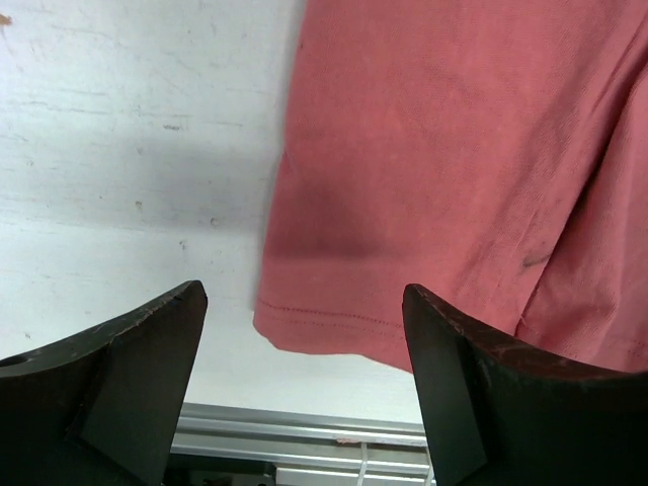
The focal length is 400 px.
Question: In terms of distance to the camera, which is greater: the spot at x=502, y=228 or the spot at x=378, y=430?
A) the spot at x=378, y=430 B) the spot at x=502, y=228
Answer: A

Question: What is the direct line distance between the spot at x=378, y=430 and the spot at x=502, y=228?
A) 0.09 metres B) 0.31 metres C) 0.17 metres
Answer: C

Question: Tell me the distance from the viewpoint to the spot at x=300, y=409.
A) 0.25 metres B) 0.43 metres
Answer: A

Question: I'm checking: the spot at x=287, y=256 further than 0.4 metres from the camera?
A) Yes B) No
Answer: B

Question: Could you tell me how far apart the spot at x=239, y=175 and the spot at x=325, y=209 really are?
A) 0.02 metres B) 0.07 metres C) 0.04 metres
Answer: C

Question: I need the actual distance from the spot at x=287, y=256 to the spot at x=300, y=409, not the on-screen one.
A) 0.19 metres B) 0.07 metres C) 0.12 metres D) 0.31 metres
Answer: C

